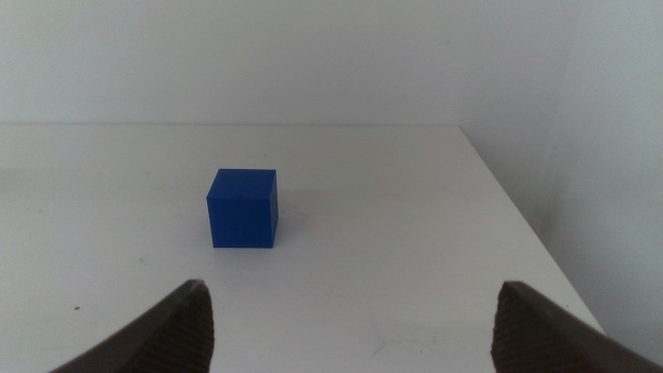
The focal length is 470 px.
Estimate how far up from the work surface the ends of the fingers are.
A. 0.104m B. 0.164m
B
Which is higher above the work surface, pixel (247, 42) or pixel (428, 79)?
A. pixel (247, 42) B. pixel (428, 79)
A
